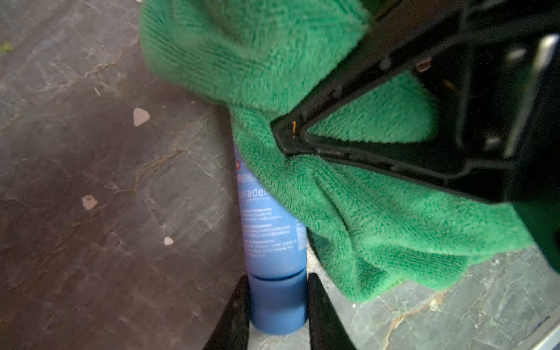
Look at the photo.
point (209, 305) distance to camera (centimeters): 10.6
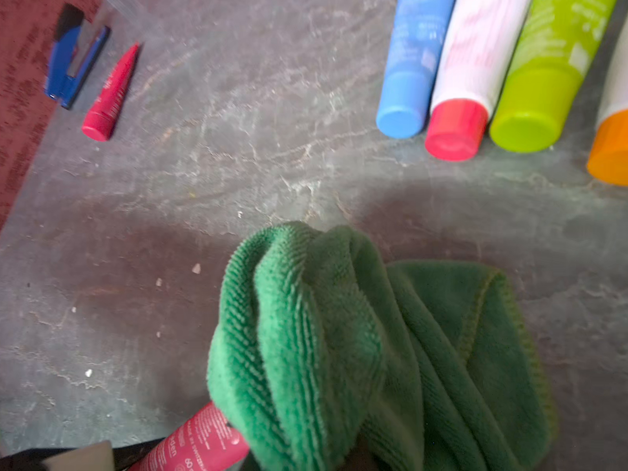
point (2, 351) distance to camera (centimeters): 35.3
